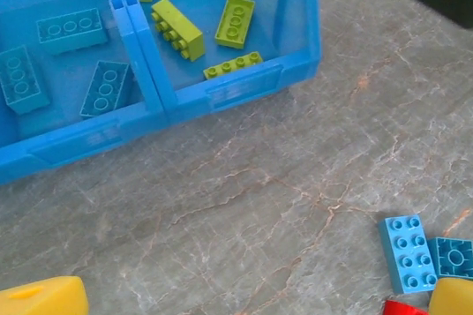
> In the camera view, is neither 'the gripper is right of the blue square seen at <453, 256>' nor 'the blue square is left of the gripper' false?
no
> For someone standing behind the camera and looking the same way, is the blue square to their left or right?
right
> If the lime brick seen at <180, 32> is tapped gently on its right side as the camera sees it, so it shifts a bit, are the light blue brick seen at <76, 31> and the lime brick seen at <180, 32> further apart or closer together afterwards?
closer together
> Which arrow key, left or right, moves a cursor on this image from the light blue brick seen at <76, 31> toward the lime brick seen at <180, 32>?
right
